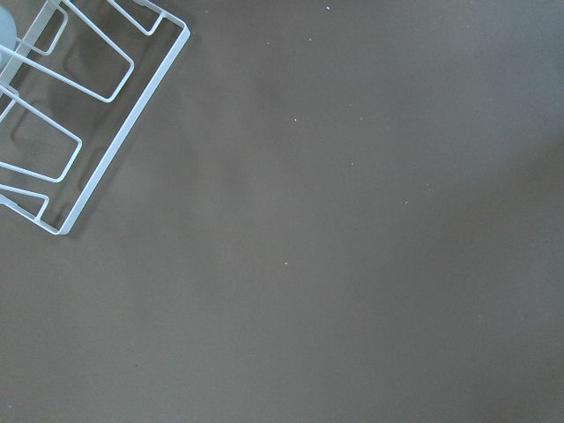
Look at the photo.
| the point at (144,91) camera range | 370 mm. |
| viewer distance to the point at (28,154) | 377 mm. |
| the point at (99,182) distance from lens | 375 mm. |
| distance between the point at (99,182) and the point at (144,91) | 93 mm. |
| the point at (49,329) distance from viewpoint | 370 mm. |
